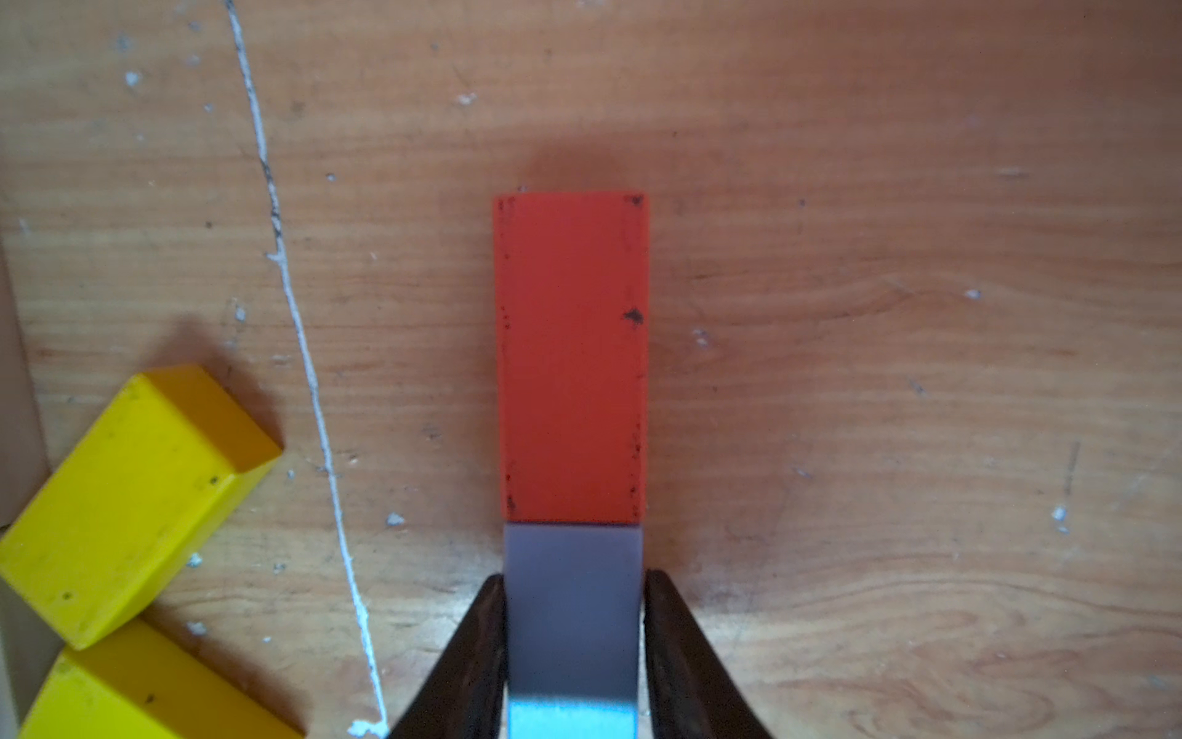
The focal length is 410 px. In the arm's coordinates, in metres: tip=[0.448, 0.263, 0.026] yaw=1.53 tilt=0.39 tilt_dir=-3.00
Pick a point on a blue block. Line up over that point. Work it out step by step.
Blue block: pixel (573, 639)
Going straight down, the gripper lands at: (581, 596)
Error right in the picture ~ -0.001 m
Error up in the picture ~ -0.001 m
Picture right, in the arm's axes = (cos(yaw), sin(yaw)) = (cos(1.53), sin(1.53)) = (0.041, 0.999)
Picture up, in the arm's axes = (-sin(yaw), cos(yaw)) = (-0.999, 0.041)
Move = error right * picture right + error up * picture up = -0.001 * (0.041, 0.999) + (-0.001) * (-0.999, 0.041) = (0.001, -0.001) m
Goal = tip + move = (0.448, 0.263) + (0.001, -0.001) = (0.449, 0.262) m
Distance to move = sqrt(0.001**2 + (-0.001)**2) = 0.001 m
Lined up to begin with (within 0.02 m)? 0.001 < 0.02, so yes
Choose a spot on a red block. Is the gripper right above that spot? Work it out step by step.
Red block: pixel (570, 358)
Going straight down, the gripper lands at: (581, 596)
Error right in the picture ~ -0.002 m
Error up in the picture ~ 0.053 m
Picture right, in the arm's axes = (cos(yaw), sin(yaw)) = (cos(1.53), sin(1.53)) = (0.041, 0.999)
Picture up, in the arm's axes = (-sin(yaw), cos(yaw)) = (-0.999, 0.041)
Move = error right * picture right + error up * picture up = -0.002 * (0.041, 0.999) + 0.053 * (-0.999, 0.041) = (-0.053, 0.000) m
Goal = tip + move = (0.448, 0.263) + (-0.053, 0.000) = (0.395, 0.263) m
Distance to move = sqrt((-0.053)**2 + 0.000**2) = 0.053 m
Lined up (within 0.02 m)? 0.053 >= 0.02, so no
